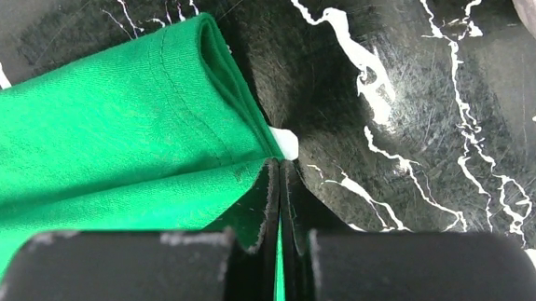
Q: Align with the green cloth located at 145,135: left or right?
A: It's left for the green cloth located at 145,135.
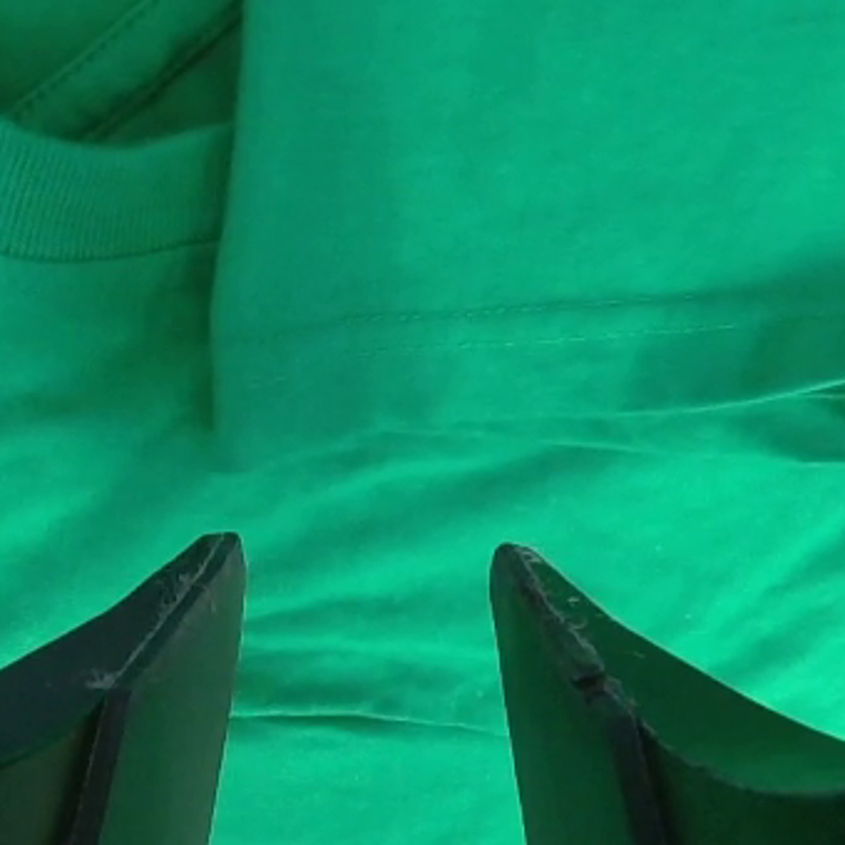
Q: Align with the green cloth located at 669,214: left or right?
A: It's right for the green cloth located at 669,214.
